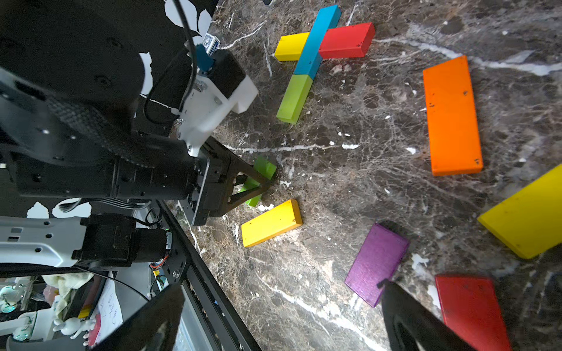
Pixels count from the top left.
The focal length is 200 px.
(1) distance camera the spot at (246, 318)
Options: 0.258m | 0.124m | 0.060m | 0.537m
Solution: 0.258m
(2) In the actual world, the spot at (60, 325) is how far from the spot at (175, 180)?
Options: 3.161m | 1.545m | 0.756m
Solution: 0.756m
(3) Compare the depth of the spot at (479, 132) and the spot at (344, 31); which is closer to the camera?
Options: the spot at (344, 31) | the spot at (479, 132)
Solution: the spot at (479, 132)
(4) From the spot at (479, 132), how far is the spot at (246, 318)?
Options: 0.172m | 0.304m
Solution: 0.304m
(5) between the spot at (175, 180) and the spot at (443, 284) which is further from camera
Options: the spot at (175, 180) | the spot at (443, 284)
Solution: the spot at (175, 180)
